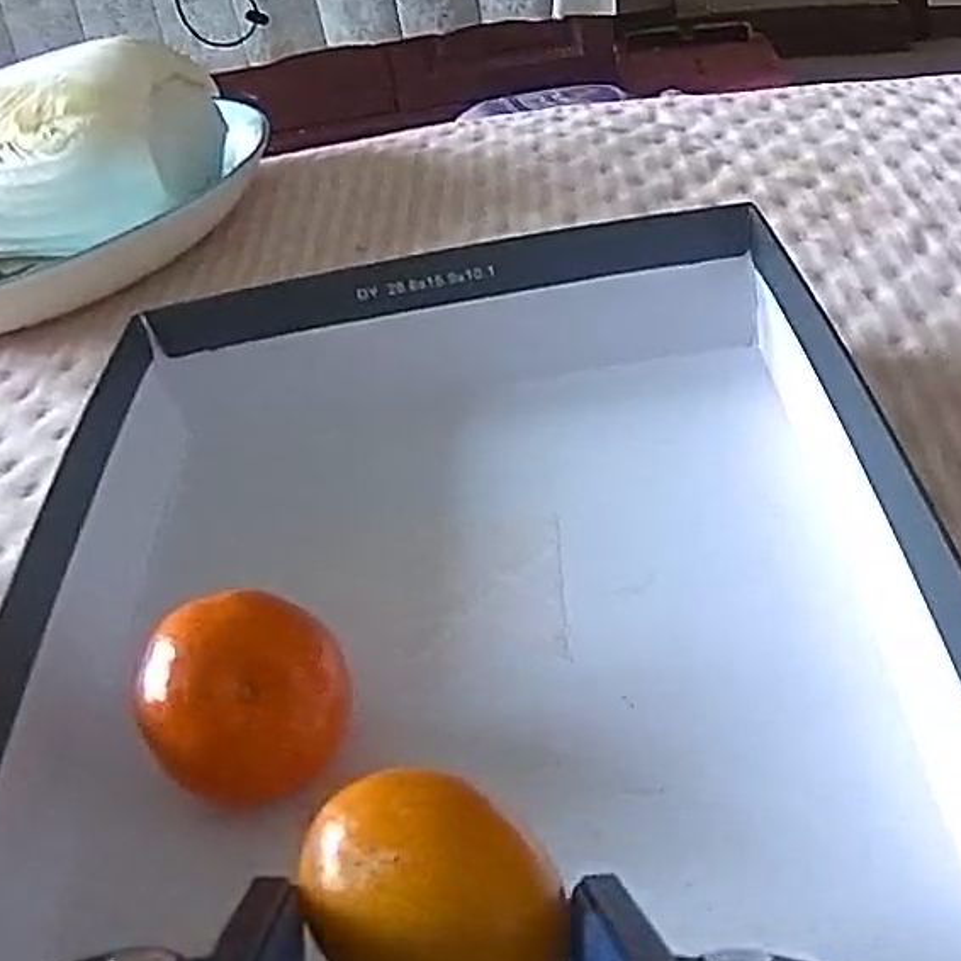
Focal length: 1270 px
If someone wrongly assumed the yellow-orange citrus fruit at x=430, y=895 and the rounder orange tangerine at x=241, y=698 were equally far from the camera, would they overestimate or underestimate how big the yellow-orange citrus fruit at x=430, y=895 is compared with the rounder orange tangerine at x=241, y=698?
Overestimate
With a dark bar growing down from the image's top, would the rounder orange tangerine at x=241, y=698 stay uncovered longer than the yellow-orange citrus fruit at x=430, y=895?
No
Would a gripper moving from the yellow-orange citrus fruit at x=430, y=895 to the rounder orange tangerine at x=241, y=698 need to go leftward in the frame?
Yes
Sorting the rounder orange tangerine at x=241, y=698 and the yellow-orange citrus fruit at x=430, y=895 by pixel x in descending order, which comes first, the rounder orange tangerine at x=241, y=698 or the yellow-orange citrus fruit at x=430, y=895?
The yellow-orange citrus fruit
